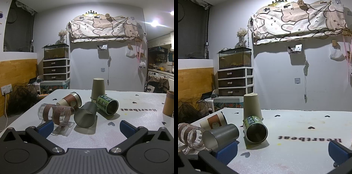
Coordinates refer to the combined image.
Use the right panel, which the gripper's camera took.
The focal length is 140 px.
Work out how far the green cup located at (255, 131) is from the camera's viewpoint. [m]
Approximately 0.437 metres
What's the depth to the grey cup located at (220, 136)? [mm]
Approximately 373 millimetres
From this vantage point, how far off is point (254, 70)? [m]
Approximately 1.493 metres
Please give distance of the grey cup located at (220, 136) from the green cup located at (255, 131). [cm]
Approximately 11.7 centimetres
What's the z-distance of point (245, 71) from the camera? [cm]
Approximately 131.8 centimetres
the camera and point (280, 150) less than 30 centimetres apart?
No
